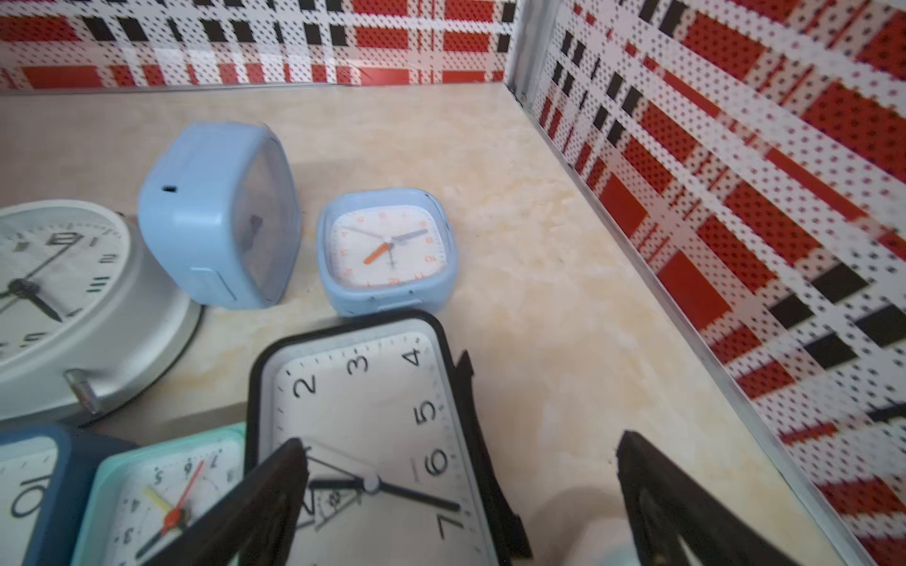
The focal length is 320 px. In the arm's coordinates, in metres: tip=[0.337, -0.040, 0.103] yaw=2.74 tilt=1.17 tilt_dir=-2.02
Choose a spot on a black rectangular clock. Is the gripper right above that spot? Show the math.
Black rectangular clock: pixel (372, 416)
Where the gripper would land: (441, 493)
Gap right in the picture ≈ -0.035 m
Gap up in the picture ≈ 0.030 m
Picture right, in the arm's axes = (cos(yaw), sin(yaw)) = (cos(2.74), sin(2.74)) = (-0.920, 0.391)
Picture up, in the arm's axes = (-sin(yaw), cos(yaw)) = (-0.391, -0.920)
Move = gap right × picture right + gap up × picture up = -0.035 × (-0.920, 0.391) + 0.030 × (-0.391, -0.920) = (0.020, -0.041) m
New position = tip + move = (0.337, -0.040) + (0.020, -0.041) = (0.357, -0.081) m
Length of the move = √(0.020² + (-0.041)²) = 0.046 m
Lined up (within 0.02 m)? 0.046 ≥ 0.02, so no
